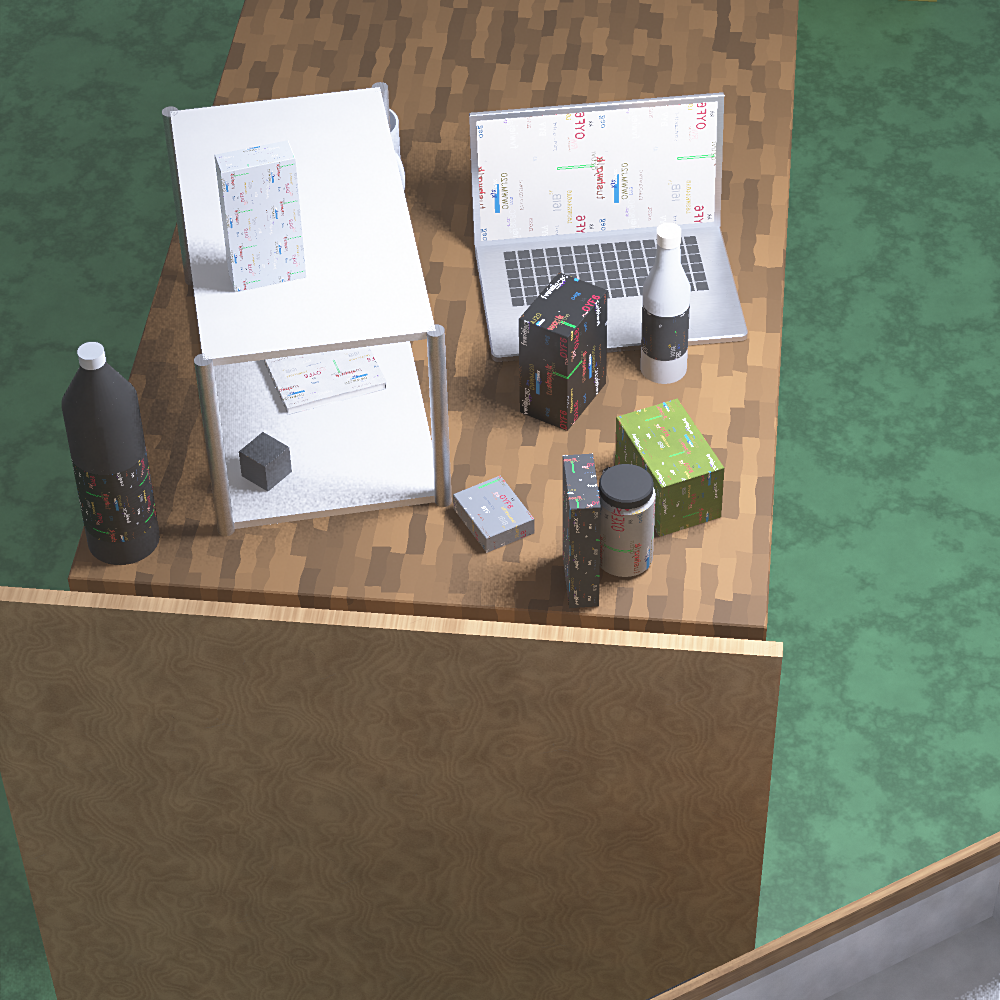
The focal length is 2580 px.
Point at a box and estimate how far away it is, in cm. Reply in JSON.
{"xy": [261, 215], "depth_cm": 296.9}
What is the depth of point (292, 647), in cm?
269.8
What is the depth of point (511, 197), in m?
3.463
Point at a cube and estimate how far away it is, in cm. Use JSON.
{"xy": [265, 461], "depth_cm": 316.3}
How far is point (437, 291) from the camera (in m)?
3.462
